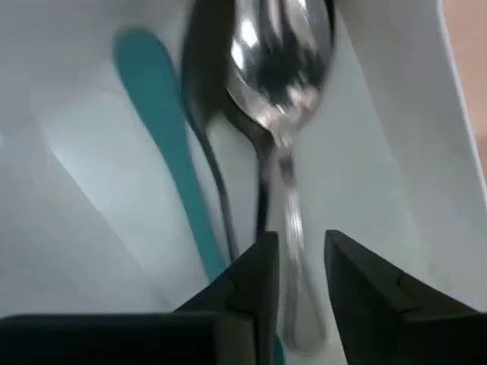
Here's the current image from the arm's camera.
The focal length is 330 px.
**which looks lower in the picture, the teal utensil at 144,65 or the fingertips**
the fingertips

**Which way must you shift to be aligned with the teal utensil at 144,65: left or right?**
left

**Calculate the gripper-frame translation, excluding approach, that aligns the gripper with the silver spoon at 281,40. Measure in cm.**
left 0.8 and up 6.4

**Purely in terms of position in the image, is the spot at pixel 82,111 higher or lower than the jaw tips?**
higher

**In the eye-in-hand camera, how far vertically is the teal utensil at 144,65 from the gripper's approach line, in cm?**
up 5.6

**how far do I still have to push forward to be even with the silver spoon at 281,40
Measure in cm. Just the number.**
2.5

